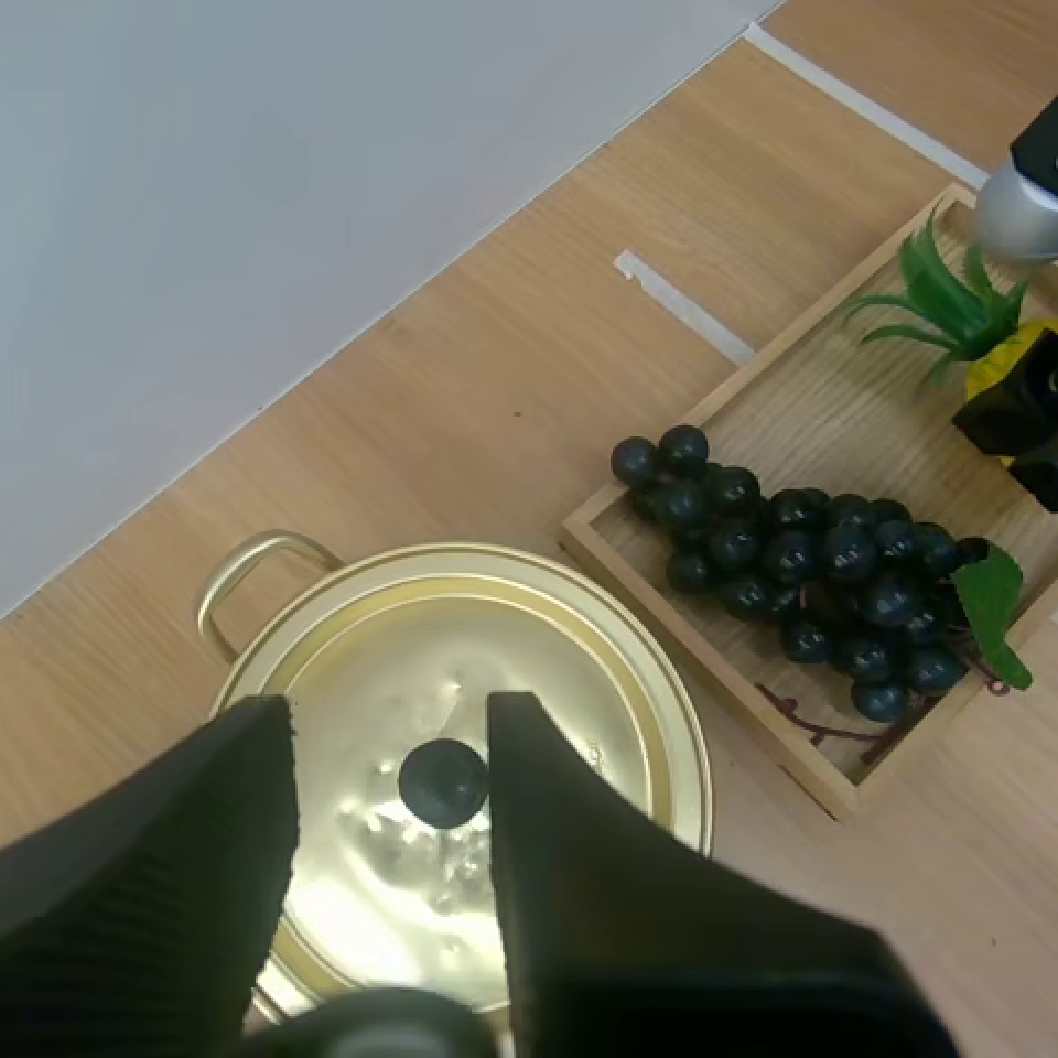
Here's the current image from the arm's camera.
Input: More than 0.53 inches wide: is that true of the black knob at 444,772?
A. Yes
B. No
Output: A
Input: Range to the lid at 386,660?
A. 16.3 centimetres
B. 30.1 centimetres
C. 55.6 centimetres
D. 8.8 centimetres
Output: B
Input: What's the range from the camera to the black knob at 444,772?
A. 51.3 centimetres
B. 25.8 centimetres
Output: B
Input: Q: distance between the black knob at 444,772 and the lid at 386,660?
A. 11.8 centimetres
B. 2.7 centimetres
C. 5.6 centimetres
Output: C
